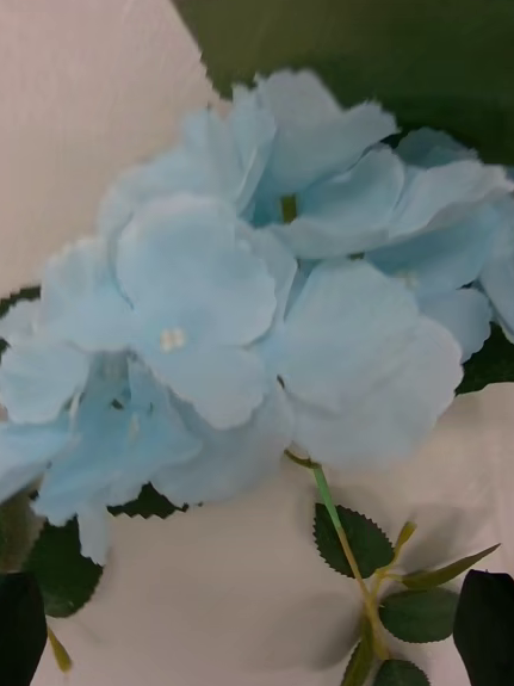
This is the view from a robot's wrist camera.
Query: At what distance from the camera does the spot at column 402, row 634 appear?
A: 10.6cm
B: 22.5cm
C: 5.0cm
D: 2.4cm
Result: B: 22.5cm
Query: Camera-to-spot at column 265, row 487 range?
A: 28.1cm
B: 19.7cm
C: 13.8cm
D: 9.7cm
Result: B: 19.7cm
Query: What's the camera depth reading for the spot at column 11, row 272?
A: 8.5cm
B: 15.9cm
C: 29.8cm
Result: B: 15.9cm
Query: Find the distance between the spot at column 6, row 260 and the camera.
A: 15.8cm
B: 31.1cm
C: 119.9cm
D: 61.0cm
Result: A: 15.8cm
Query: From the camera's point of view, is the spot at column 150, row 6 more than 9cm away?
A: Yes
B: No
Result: A: Yes
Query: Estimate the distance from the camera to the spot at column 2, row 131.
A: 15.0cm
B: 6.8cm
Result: A: 15.0cm
